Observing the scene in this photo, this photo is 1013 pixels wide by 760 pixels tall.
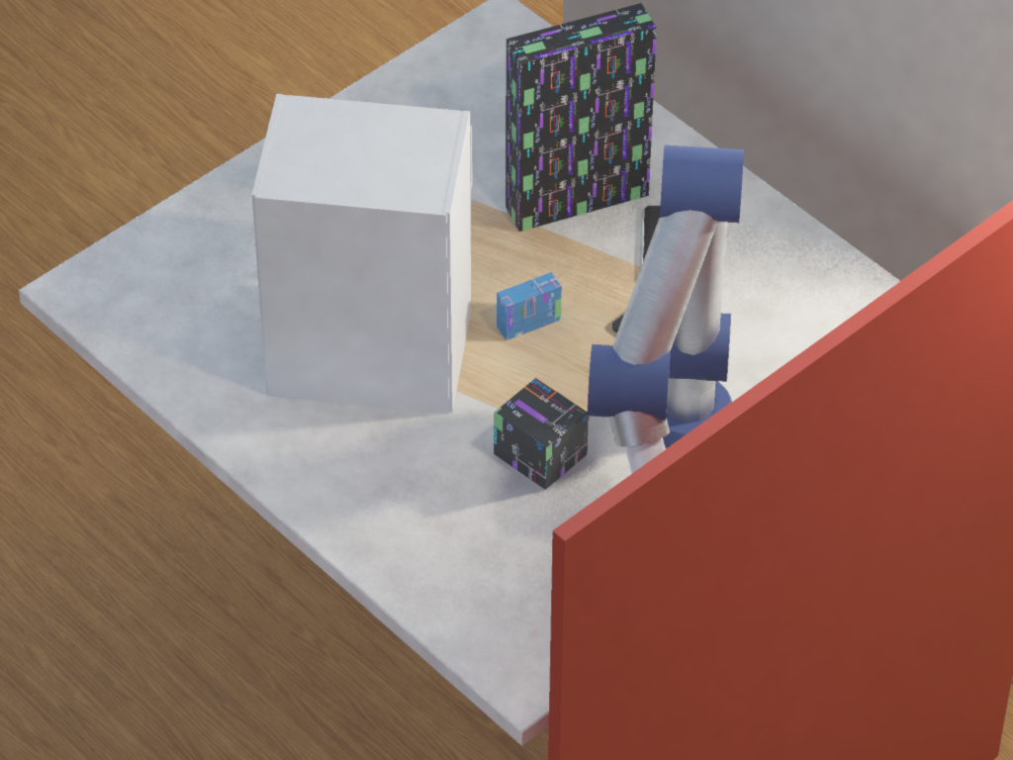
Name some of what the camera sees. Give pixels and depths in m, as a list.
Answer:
- box [540, 433]: 4.461 m

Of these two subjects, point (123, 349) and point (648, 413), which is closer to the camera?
point (648, 413)

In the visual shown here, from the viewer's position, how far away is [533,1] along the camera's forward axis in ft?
20.693

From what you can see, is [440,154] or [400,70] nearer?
[440,154]

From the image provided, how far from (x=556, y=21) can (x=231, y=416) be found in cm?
186.8

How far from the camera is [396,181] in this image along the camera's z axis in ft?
14.299

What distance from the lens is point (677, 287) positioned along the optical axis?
419.9 centimetres

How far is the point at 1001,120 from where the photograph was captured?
15.162 feet

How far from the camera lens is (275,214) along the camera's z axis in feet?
14.294

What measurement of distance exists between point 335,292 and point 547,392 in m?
0.299

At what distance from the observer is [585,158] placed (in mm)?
4754

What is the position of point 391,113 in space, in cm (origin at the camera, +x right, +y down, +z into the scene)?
(-14.3, -33.2, 443.8)

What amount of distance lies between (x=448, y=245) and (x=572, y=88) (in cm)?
38.8

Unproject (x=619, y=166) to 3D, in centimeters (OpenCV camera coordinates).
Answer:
(15.2, -28.6, 479.1)

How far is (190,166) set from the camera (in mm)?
6029

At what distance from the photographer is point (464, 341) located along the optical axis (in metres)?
4.663

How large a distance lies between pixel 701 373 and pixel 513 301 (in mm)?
310
